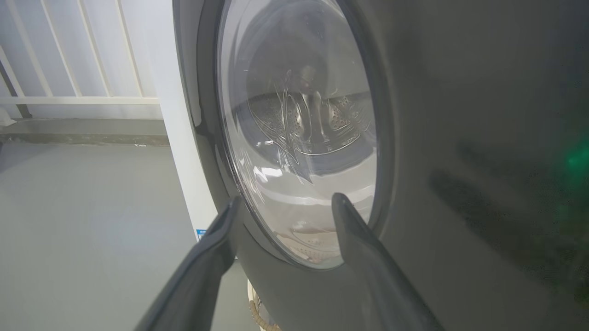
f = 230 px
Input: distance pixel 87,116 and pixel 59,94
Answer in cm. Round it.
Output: That's roughly 17 centimeters.
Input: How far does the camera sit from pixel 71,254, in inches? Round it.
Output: 24 inches, roughly.
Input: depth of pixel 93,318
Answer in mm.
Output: The depth is 475 millimeters.
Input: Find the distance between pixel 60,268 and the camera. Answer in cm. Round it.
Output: It's 57 centimeters away.
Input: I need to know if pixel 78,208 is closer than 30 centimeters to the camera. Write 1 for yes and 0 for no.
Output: 0
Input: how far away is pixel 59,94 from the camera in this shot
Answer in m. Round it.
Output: Maybe 1.13 meters.
